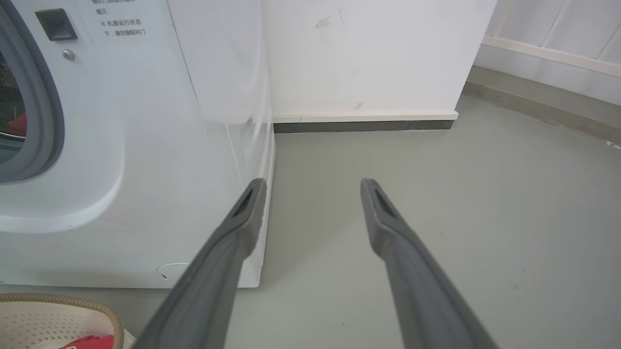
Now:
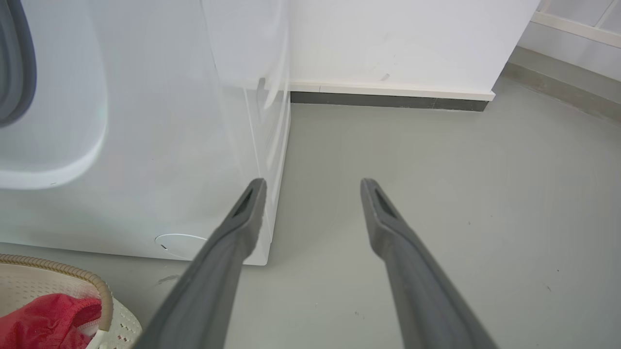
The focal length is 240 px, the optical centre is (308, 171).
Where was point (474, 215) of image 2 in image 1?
[447, 225]
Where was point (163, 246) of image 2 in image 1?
[164, 276]
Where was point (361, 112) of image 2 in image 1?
[340, 137]
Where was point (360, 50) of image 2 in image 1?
[334, 84]
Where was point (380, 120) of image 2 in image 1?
[358, 144]
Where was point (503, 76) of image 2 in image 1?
[467, 95]
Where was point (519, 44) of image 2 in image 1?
[478, 66]
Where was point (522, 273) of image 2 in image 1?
[493, 274]
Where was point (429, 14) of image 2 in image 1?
[390, 51]
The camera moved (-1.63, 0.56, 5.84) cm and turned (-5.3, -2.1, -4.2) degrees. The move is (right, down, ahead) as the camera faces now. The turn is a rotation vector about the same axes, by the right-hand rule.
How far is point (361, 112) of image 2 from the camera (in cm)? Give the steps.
In image 1: (340, 137)
Lens distortion: small
Corrected for the turn = (340, 137) rotated by (5.3, 2.1, 4.2) degrees = (353, 117)
Disparity in x = 353 - 361 = -8 px, too small to triangulate
Depth by eye ≈ 81.8 cm
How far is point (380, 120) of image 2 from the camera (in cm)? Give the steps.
In image 1: (358, 144)
Lens distortion: small
Corrected for the turn = (358, 144) rotated by (5.3, 2.1, 4.2) degrees = (371, 125)
Disparity in x = 371 - 380 = -9 px, too small to triangulate
Depth by eye ≈ 78.8 cm
